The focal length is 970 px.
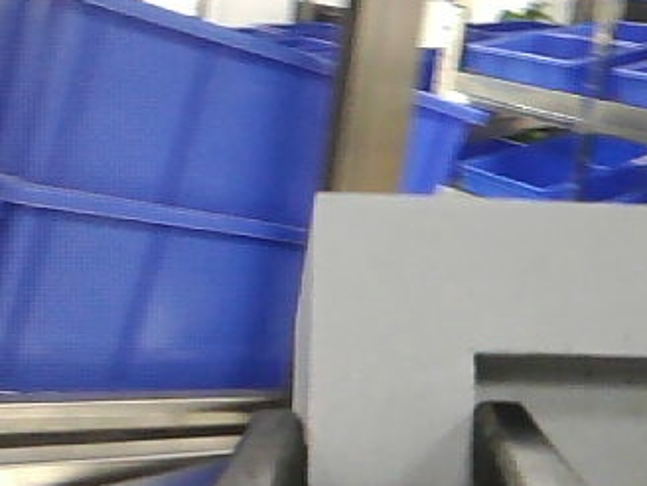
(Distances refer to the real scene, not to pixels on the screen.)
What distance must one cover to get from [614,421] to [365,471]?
3.9 cm

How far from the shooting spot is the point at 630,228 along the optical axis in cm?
12.8

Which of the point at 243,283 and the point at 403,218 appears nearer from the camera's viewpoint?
the point at 403,218

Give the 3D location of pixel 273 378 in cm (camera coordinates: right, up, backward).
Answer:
(-4.8, -13.1, -95.1)

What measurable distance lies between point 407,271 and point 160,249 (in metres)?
0.745

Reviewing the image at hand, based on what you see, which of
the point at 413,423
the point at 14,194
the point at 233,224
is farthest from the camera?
the point at 233,224

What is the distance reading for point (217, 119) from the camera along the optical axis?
84.6 cm

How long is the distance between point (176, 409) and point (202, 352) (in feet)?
0.244

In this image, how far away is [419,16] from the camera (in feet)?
2.616

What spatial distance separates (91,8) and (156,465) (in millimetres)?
362

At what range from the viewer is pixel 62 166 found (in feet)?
2.562

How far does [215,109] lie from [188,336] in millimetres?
206

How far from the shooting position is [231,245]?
2.901ft

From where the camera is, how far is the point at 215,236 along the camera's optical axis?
0.872 m

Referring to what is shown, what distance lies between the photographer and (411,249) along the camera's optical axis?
0.386ft

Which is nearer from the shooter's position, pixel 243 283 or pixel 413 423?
pixel 413 423

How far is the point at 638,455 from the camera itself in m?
0.129

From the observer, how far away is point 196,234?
0.861 meters

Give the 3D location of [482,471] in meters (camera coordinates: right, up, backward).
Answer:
(0.018, -0.026, -0.112)

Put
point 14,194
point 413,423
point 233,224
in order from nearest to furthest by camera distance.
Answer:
1. point 413,423
2. point 14,194
3. point 233,224

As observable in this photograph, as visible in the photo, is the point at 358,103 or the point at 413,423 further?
the point at 358,103

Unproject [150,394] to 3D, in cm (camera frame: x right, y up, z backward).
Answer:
(-14.5, -12.8, -84.6)

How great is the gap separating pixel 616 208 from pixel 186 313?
774mm
